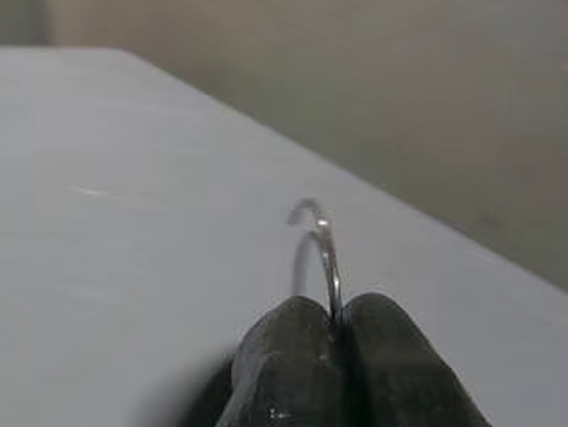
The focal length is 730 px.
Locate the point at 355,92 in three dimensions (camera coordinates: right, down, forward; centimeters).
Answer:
(7.9, -13.5, 84.1)

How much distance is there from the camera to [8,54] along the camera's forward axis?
0.83 m

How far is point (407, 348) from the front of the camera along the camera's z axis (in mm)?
77

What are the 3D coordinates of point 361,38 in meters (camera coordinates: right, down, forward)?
(0.084, -0.192, 0.833)

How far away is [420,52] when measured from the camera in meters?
0.81

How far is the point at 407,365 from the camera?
7.4 cm

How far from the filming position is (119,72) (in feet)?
2.59

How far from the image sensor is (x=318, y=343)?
0.261 ft

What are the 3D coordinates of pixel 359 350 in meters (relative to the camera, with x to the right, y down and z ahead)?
(0.008, 0.015, 0.079)

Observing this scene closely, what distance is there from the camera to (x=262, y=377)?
7.1cm

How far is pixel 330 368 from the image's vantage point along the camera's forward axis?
0.07 metres

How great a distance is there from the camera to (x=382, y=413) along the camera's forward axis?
68 mm
